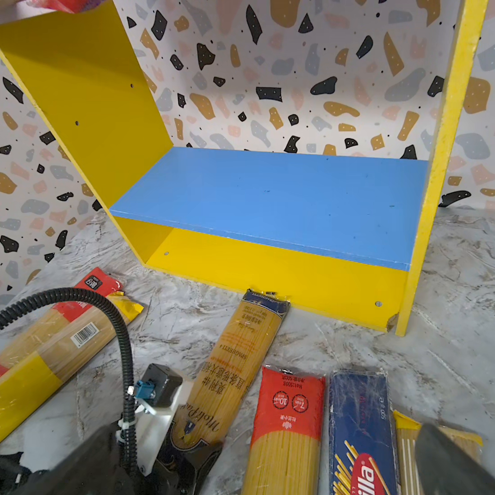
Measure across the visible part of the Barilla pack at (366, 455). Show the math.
True size ≈ 6.9 cm
Opposite edges: (329, 456), (396, 455)
Size in the image = sqrt((396 - 329)^2 + (456 - 455)^2) = 67 px
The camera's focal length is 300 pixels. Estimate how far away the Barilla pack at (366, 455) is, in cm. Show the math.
Depth = focal length * true size / size in the image = 300 * 6.9 / 67 = 30.9 cm
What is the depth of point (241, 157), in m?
0.556
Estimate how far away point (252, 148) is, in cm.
69.1
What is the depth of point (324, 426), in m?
0.380
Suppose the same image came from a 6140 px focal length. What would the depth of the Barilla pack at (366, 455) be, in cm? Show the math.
Depth = focal length * true size / size in the image = 6140 * 6.9 / 67 = 632.3 cm
